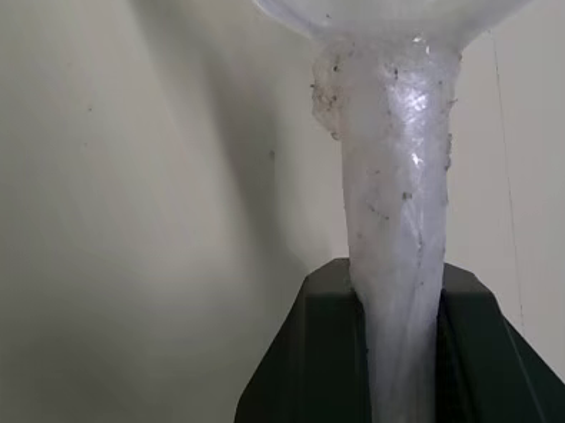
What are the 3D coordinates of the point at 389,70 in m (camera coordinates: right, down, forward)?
(0.013, -0.017, 0.067)

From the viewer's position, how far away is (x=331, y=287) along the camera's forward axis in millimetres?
75

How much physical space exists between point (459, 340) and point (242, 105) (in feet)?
0.215

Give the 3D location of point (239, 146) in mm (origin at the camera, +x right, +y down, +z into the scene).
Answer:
(-8, -13, 112)

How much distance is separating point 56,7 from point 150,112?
21 millimetres

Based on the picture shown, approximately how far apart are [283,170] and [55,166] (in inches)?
1.95

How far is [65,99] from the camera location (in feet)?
0.282

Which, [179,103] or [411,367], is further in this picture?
[179,103]

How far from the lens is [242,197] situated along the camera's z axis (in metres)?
0.112

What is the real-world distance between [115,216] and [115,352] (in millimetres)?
21

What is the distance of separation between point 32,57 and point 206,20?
34 mm

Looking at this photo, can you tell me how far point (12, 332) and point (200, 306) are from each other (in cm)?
3.2

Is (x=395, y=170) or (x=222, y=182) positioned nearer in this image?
(x=395, y=170)

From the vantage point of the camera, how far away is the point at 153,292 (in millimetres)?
96

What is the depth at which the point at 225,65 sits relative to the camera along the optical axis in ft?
0.356

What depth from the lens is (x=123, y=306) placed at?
9.2 centimetres

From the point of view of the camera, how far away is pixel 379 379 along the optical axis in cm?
7.1

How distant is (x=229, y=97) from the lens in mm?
109

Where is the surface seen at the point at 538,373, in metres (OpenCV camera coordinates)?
(0.029, 0.018, 0.061)

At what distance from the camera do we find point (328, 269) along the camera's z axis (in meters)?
0.080

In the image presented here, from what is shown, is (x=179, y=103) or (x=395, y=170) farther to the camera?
(x=179, y=103)
